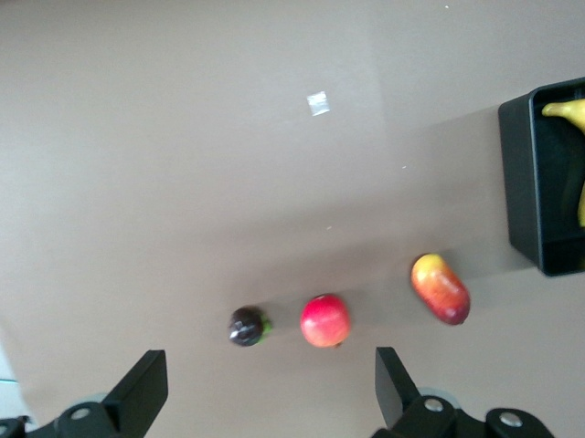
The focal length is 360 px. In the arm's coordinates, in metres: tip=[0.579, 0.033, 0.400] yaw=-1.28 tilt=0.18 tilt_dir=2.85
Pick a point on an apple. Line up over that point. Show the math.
Apple: pixel (325, 323)
Where the gripper would land: (314, 201)
Error right in the picture ≈ 0.018 m
Error up in the picture ≈ -0.176 m
Picture right, in the arm's axes = (cos(yaw), sin(yaw)) = (cos(-1.28), sin(-1.28)) = (0.287, -0.958)
Picture up, in the arm's axes = (-sin(yaw), cos(yaw)) = (0.958, 0.287)
Move = error right * picture right + error up * picture up = 0.018 * (0.287, -0.958) + (-0.176) * (0.958, 0.287) = (-0.163, -0.068) m
Target = tip + move = (0.579, 0.033) + (-0.163, -0.068) = (0.416, -0.035) m
Distance to move = sqrt((-0.163)^2 + (-0.068)^2) = 0.177 m
Lined up to begin with (within 0.02 m)? 0.177 >= 0.02, so no
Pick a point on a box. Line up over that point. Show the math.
Box: pixel (531, 192)
Where the gripper would land: (314, 201)
Error right in the picture ≈ 0.282 m
Error up in the picture ≈ 0.024 m
Picture right, in the arm's axes = (cos(yaw), sin(yaw)) = (cos(-1.28), sin(-1.28)) = (0.287, -0.958)
Picture up, in the arm's axes = (-sin(yaw), cos(yaw)) = (0.958, 0.287)
Move = error right * picture right + error up * picture up = 0.282 * (0.287, -0.958) + 0.024 * (0.958, 0.287) = (0.104, -0.263) m
Target = tip + move = (0.579, 0.033) + (0.104, -0.263) = (0.683, -0.230) m
Distance to move = sqrt(0.104^2 + (-0.263)^2) = 0.283 m
Lined up to begin with (within 0.02 m)? 0.283 >= 0.02, so no
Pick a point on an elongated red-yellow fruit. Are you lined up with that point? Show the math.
Elongated red-yellow fruit: pixel (437, 285)
Where the gripper would land: (314, 201)
Error right in the picture ≈ 0.184 m
Error up in the picture ≈ -0.120 m
Picture right, in the arm's axes = (cos(yaw), sin(yaw)) = (cos(-1.28), sin(-1.28)) = (0.287, -0.958)
Picture up, in the arm's axes = (-sin(yaw), cos(yaw)) = (0.958, 0.287)
Move = error right * picture right + error up * picture up = 0.184 * (0.287, -0.958) + (-0.120) * (0.958, 0.287) = (-0.062, -0.211) m
Target = tip + move = (0.579, 0.033) + (-0.062, -0.211) = (0.517, -0.178) m
Distance to move = sqrt((-0.062)^2 + (-0.211)^2) = 0.220 m
Lined up (within 0.02 m)? 0.220 >= 0.02, so no
